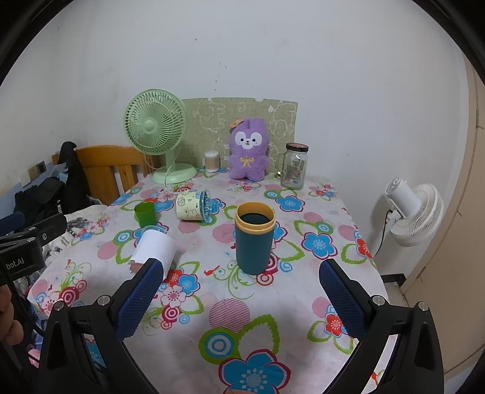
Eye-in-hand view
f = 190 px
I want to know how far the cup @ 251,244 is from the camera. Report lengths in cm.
Roughly 26.0 centimeters from the viewpoint.
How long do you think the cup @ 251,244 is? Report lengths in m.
0.120 meters.
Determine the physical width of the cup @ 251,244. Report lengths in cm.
The cup @ 251,244: about 5.4 centimeters.
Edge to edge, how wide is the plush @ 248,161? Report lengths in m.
0.126 meters or so.
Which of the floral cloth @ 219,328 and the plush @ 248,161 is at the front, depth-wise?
It looks like the floral cloth is nearer.
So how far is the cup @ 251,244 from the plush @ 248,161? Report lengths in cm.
Roughly 39.9 centimeters in a straight line.
